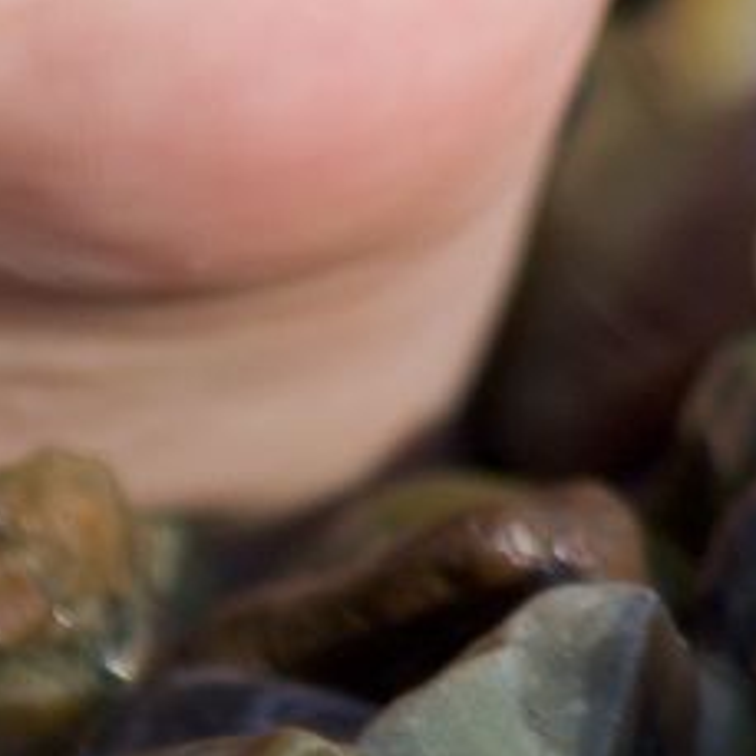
Find the depth of the brown pebble at (427, 585). Tell me briefly.
Answer: 9.0 inches.
So how far away from us is the point at (387, 176) in this picture? Answer in a sentence.
Answer: Its depth is about 9.2 inches.
Of the point at (199, 434) and the point at (549, 688), which lies nearer to the camera? Tell me briefly.
Answer: Closer: the point at (549, 688)
Camera-to-point at (166, 133) range? Tell me briefly.
Answer: 9.0 inches or so.
Please determine how far apart the brown pebble at (427, 585) and the point at (199, 434) are. Tell me briefly.
Answer: Just about 0.9 inches.
So how far is the point at (166, 133) from the point at (387, 176)? Answer in a sentence.
Answer: I'd say 0.4 inches.
